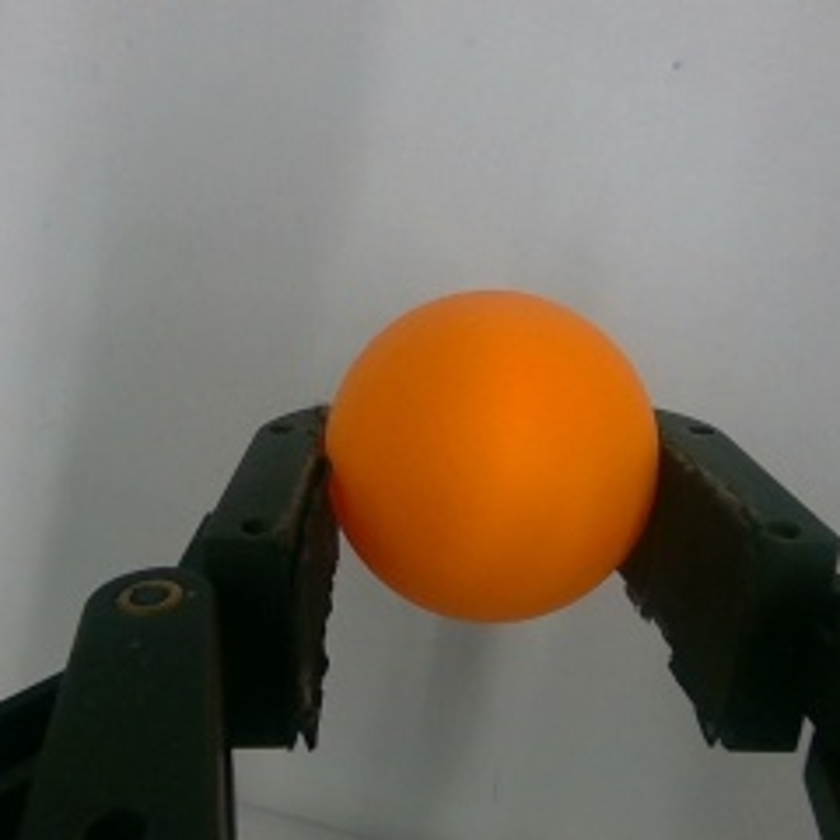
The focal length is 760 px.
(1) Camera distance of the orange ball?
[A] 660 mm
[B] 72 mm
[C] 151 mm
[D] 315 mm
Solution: B
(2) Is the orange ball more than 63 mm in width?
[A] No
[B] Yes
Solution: A
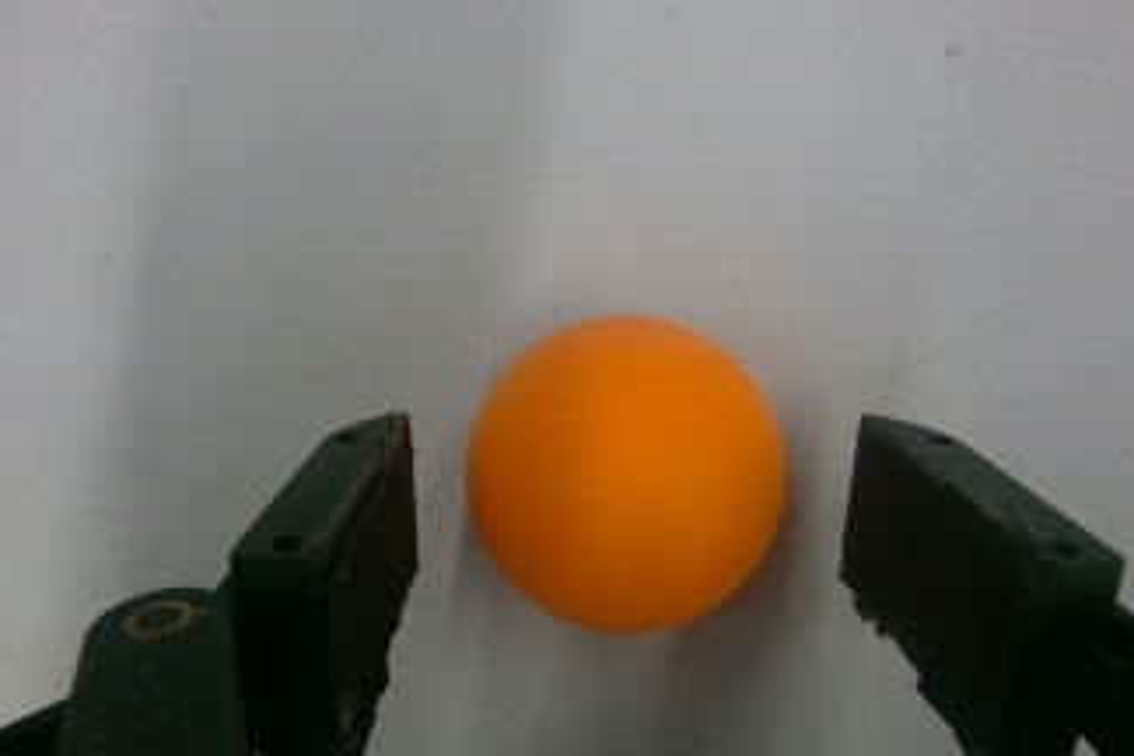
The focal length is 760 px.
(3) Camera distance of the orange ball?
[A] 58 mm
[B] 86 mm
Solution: B
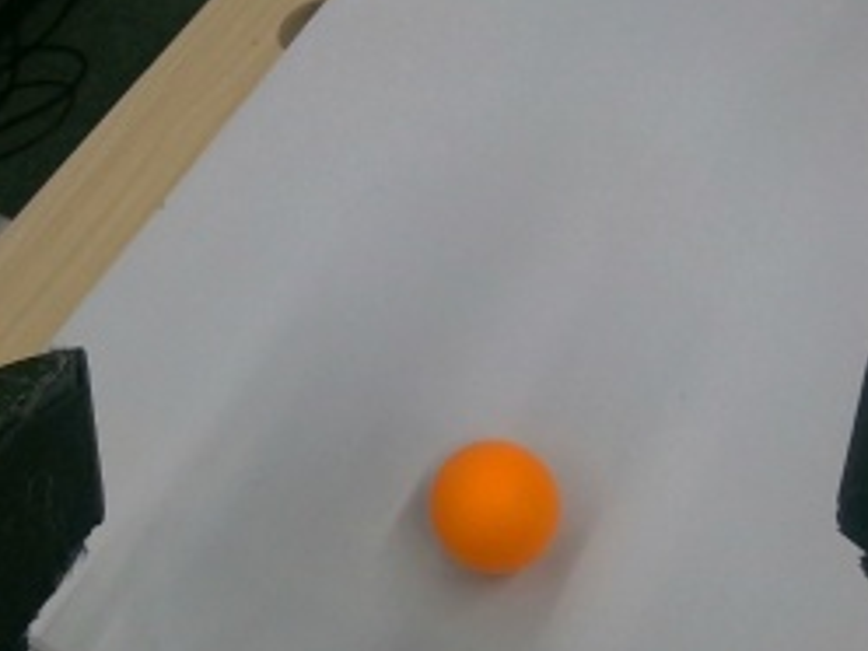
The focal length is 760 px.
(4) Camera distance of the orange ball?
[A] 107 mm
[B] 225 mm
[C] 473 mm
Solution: B
